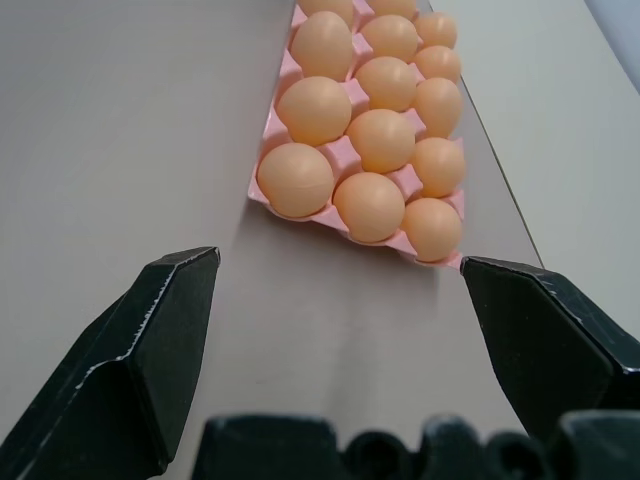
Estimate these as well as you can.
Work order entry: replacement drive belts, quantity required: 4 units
How distant is the pink carton at (350, 160) from point (341, 365) in centimetres? Round it. Number only.

11

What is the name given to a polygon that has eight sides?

An octagon.

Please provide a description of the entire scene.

A pink tray holding rows of light brown eggs rests on a plain, pale grey surface. Two dark gripper jaws with worn edges extend into the view from the left and right, and further dark parts are visible along the bottom edge.

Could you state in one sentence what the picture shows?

The picture shows a pink tray of light brown eggs on a pale surface, viewed from between the dark jaws of a gripper.

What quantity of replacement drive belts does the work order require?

The work order requires 4 units.

Point (278, 65) — depth in centimetres? Round it. Number only.

28

From the camera's viewpoint, is the pink carton at (350, 160) closer in than point (490, 353)? (Y/N)

N.

